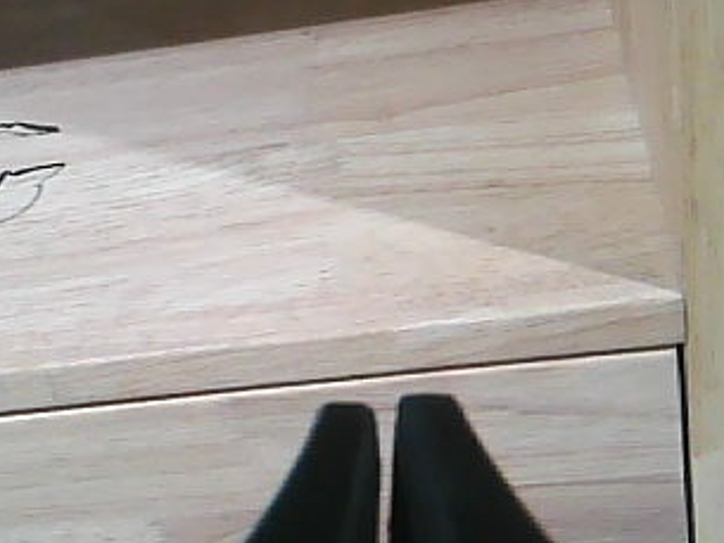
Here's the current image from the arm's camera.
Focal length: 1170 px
1. distance from camera to the surface at (153, 413)? Round it.
approx. 35cm
2. Is the surface at (219, 418) less than 19cm from the camera?
no
3. which one closer to camera, the surface at (293, 537) or the surface at (461, 349)?
the surface at (293, 537)
4. what depth is the surface at (174, 259) at
Round it.
approx. 37cm
5. what is distance of the surface at (233, 513) to the camera
Round it.
approx. 38cm
6. From the camera, how far is the surface at (257, 200)? Round it.
approx. 39cm
7. How far do you reckon the surface at (153, 413) is from the surface at (233, 513)? Round it.
approx. 5cm
